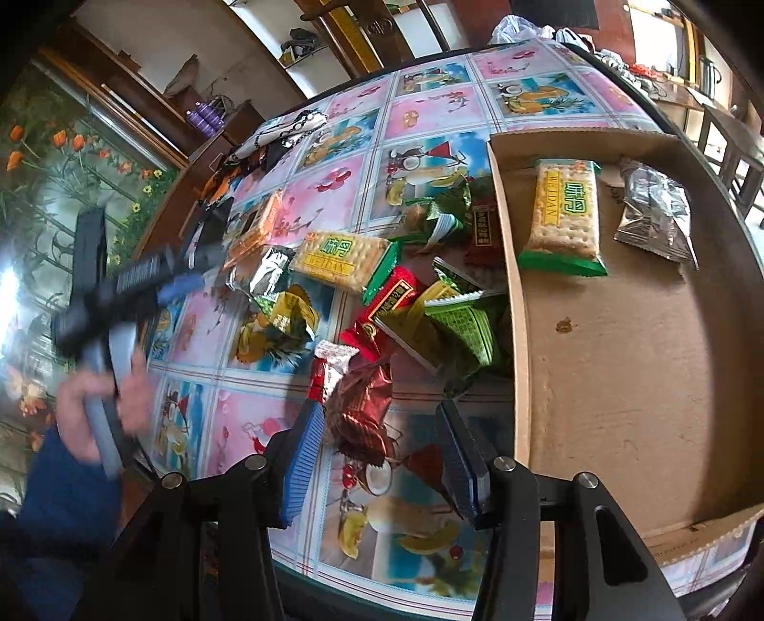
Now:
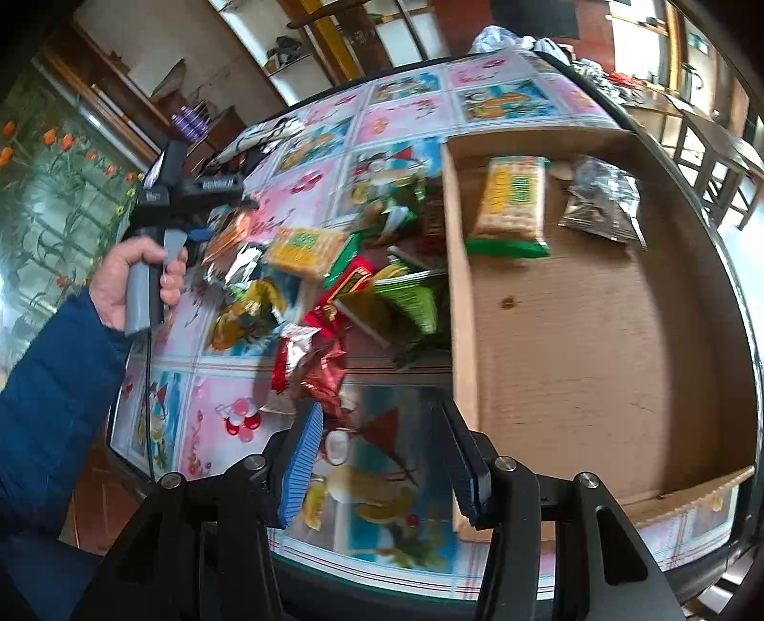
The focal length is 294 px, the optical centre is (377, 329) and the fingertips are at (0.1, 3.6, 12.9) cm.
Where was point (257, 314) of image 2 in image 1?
[287, 330]
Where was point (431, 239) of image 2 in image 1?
[480, 250]
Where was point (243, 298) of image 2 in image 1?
[270, 312]
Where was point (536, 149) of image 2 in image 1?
[584, 151]
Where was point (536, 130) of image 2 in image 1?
[583, 131]
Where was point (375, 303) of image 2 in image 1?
[423, 325]
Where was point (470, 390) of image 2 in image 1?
[524, 421]
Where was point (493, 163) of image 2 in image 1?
[542, 166]
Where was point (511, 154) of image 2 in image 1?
[558, 156]
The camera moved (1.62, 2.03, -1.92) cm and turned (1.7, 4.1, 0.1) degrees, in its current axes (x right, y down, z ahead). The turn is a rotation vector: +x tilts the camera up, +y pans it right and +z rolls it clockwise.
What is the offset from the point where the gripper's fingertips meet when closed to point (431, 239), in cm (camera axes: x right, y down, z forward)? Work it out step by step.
Same point in image 1: (480, 250)
Lens distortion: too large to triangulate
Depth ≈ 21.6 cm
Right of the camera ≈ 4.2 cm
Down from the camera ≈ -7.0 cm
Offset = (right, down, depth) − fingertips = (4.2, -7.0, 21.6) − (0.1, 3.6, 12.9) = (4.1, -10.6, 8.7) cm
Between the fingers? no
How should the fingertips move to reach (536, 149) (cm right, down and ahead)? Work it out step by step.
Same point in image 1: (584, 151)
Lens distortion: too large to triangulate
Depth ≈ 20.6 cm
Right of the camera ≈ 14.9 cm
Down from the camera ≈ -16.9 cm
Offset = (right, down, depth) − fingertips = (14.9, -16.9, 20.6) − (0.1, 3.6, 12.9) = (14.8, -20.5, 7.7) cm
Between the fingers? no
